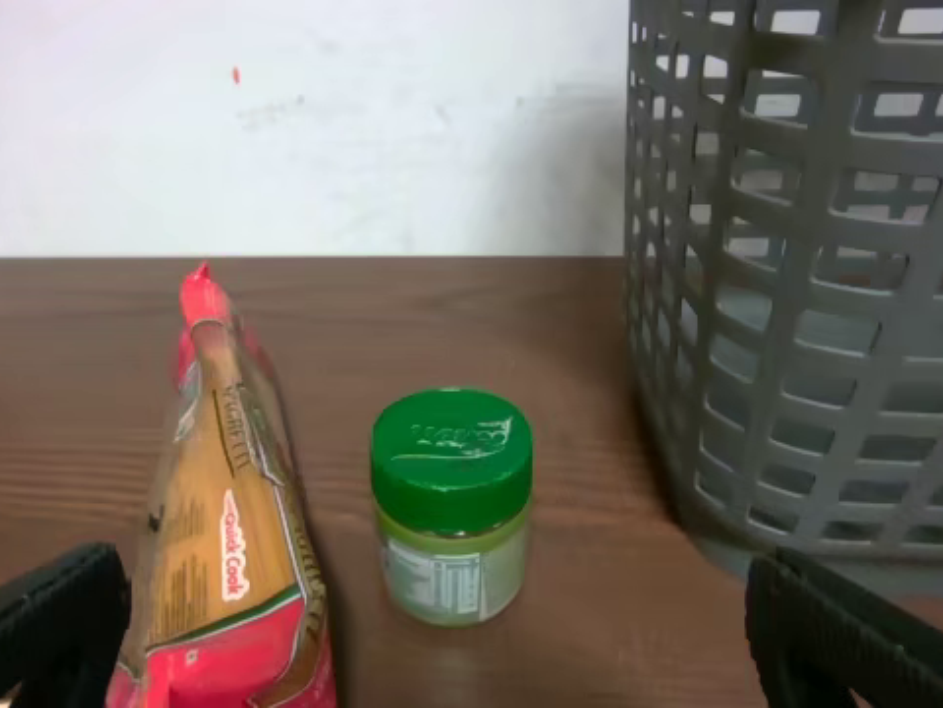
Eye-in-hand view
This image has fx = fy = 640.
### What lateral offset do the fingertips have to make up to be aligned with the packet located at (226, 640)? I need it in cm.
Left 7 cm.

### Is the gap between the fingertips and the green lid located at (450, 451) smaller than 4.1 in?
No.

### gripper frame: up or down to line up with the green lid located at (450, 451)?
Down.

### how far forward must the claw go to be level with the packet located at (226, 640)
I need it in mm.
88 mm.

